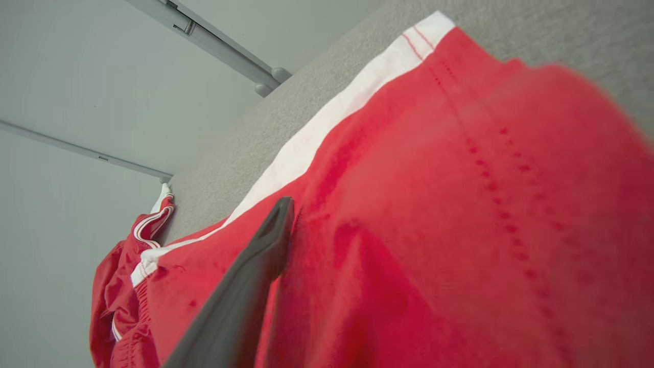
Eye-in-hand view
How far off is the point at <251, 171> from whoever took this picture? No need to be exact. approximately 24 cm
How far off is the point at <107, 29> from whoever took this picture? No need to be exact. approximately 51 cm
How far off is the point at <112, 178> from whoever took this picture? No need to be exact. approximately 108 cm
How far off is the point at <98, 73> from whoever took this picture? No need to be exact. approximately 63 cm
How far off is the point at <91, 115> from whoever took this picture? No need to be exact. approximately 81 cm
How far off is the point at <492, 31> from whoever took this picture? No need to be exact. approximately 12 cm
